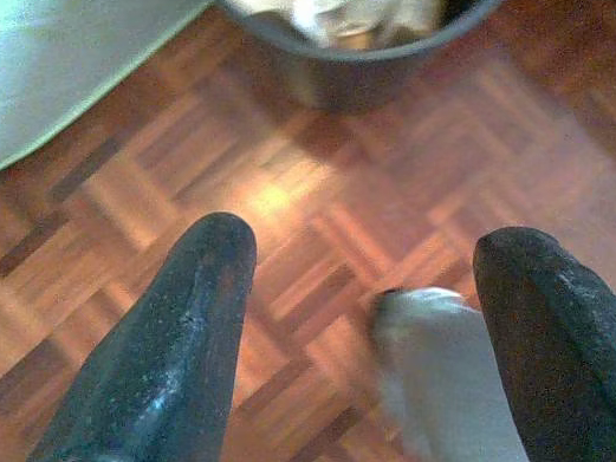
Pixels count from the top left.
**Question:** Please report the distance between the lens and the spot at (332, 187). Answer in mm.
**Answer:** About 635 mm.

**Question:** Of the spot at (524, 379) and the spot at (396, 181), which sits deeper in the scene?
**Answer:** The spot at (396, 181).

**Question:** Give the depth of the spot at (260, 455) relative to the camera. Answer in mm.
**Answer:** About 639 mm.

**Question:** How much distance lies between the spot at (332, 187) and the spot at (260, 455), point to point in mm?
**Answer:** About 371 mm.

